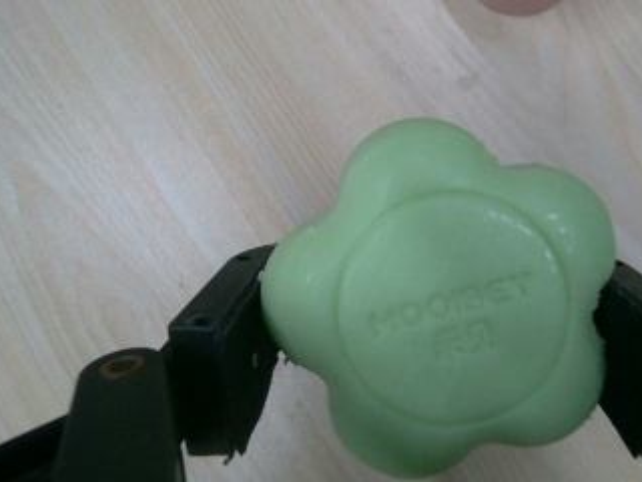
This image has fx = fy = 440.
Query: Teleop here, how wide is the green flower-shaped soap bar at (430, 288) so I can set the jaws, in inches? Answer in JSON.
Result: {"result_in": 2.2}
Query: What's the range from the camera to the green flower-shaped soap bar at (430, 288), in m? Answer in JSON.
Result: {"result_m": 0.067}
